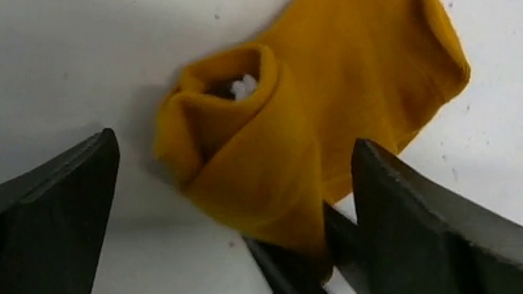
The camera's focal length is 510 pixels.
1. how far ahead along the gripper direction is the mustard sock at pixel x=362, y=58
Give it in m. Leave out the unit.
0.055
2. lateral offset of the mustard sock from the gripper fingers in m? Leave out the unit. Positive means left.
-0.047
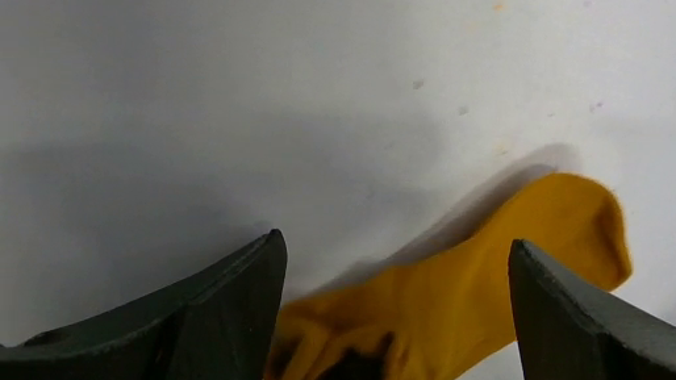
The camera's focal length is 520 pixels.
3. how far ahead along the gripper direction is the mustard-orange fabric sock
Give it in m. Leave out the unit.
0.009
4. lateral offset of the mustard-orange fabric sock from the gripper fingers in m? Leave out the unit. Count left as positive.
-0.016
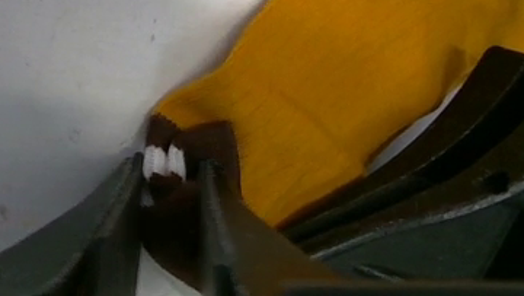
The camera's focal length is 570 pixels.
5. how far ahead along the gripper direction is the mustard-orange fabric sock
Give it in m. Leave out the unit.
0.051
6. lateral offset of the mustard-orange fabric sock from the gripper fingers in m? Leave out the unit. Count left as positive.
-0.060
